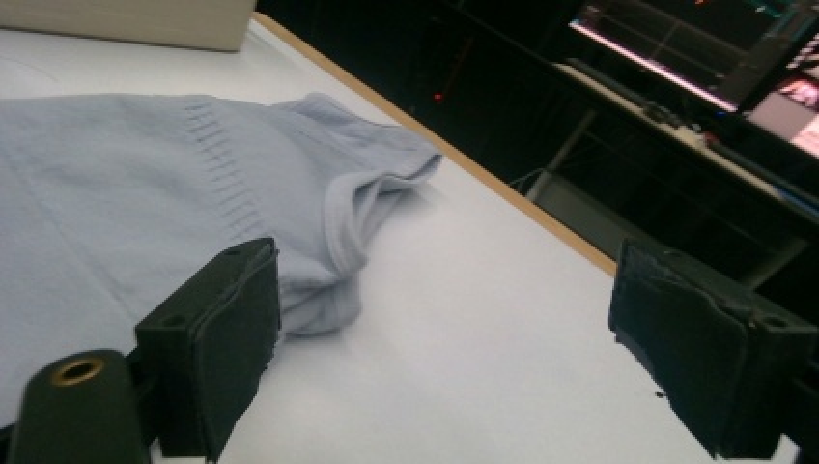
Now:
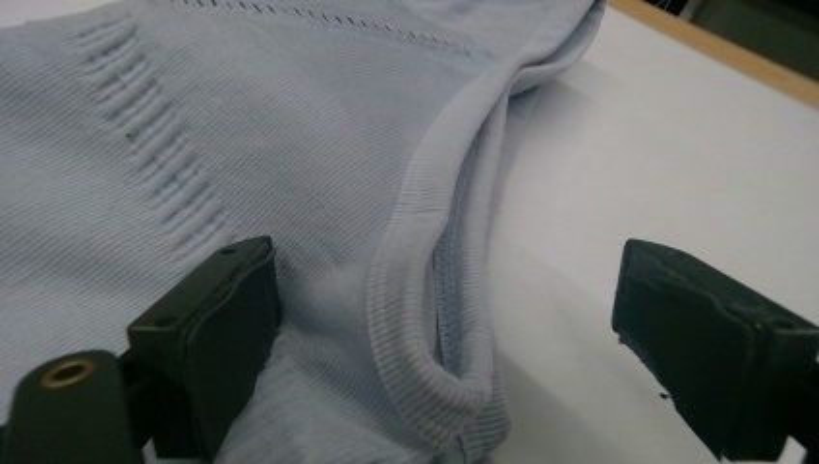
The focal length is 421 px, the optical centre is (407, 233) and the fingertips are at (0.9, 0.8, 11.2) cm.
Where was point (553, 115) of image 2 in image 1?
[409, 208]
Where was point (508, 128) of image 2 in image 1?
[379, 203]
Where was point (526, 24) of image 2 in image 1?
[396, 160]
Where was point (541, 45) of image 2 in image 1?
[403, 167]
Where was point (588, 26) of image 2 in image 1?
[430, 168]
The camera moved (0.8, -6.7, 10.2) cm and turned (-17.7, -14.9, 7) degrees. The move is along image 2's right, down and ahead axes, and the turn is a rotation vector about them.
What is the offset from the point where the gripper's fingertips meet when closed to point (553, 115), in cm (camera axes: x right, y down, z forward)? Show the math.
Same point in image 1: (409, 208)
Lens distortion: small
With the camera's turn undone = (409, 208) rotated by (17.7, 14.9, -7) degrees = (514, 59)
Shift in y = 59 - 115 = -56 px
Pixels from centre = 59 - 233 = -174 px
Depth = (focal length * move down - pixels from centre * move ahead) / shift = (421 * (-6.7) - (-174) * 10.2) / (-56) = (-2820.7 - (-1774.8)) / (-56) = -1045.9 / (-56) = 18.7 cm
Right of the camera = (x - centre x) * depth / focal length = (553 - 407) * 18.7 / 421 = 6.5 cm
Down from the camera = (y - centre y) * depth / focal length = (115 - 233) * 18.7 / 421 = -5.2 cm
Offset = (right, down, depth) - fingertips = (6.5, -5.2, 18.7) - (0.9, 0.8, 11.2) = (5.6, -6.0, 7.5) cm
Is that point where the fingertips would close? no
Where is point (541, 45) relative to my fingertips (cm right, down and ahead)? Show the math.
Same point in image 1: (403, 167)
Lens distortion: small
With the camera's turn undone = (403, 167) rotated by (17.7, 14.9, -7) degrees = (503, 11)
Shift in x = 503 - 541 = -38 px
Pixels from centre = 503 - 407 = 96 px
Depth = (focal length * move right - pixels from centre * move ahead) / shift = (421 * 0.8 - 96 * 10.2) / (-38) = (336.8 - 979.2) / (-38) = -642.4 / (-38) = 16.9 cm
Right of the camera = (x - centre x) * depth / focal length = (541 - 407) * 16.9 / 421 = 5.4 cm
Down from the camera = (y - centre y) * depth / focal length = (45 - 233) * 16.9 / 421 = -7.5 cm
Offset = (right, down, depth) - fingertips = (5.4, -7.5, 16.9) - (0.9, 0.8, 11.2) = (4.5, -8.3, 5.7) cm
Is that point where the fingertips would close? no
